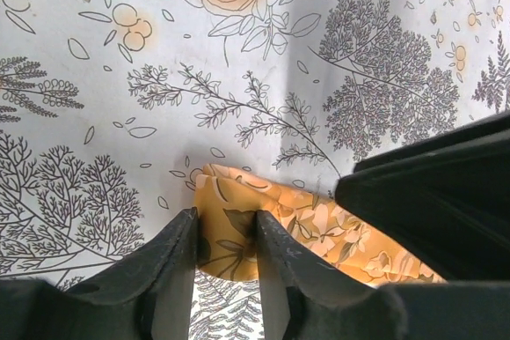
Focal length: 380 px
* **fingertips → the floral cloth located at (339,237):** 8.9 cm
